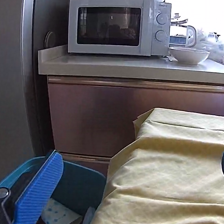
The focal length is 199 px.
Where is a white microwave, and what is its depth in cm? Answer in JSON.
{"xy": [116, 26], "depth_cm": 80.4}
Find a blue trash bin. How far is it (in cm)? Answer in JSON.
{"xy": [79, 184], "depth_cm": 34.8}
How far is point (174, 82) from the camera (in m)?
0.681
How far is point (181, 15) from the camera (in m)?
1.128
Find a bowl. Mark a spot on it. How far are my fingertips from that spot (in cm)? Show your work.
Where the fingertips would meet: at (141, 146), depth ≈ 13.1 cm
Bowl: at (190, 54), depth ≈ 79.9 cm
Forward = object depth - fingertip depth = 79.9 - 13.1 = 66.8 cm
Right of the fingertips ≈ 20.1 cm
Down from the fingertips ≈ -20.1 cm
Straight-line distance = √(forward² + right² + down²) = √(66.8² + 20.1² + (-20.1)²) = 72.6 cm
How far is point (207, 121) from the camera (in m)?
0.465
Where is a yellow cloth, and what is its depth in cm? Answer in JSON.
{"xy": [188, 175], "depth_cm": 27.3}
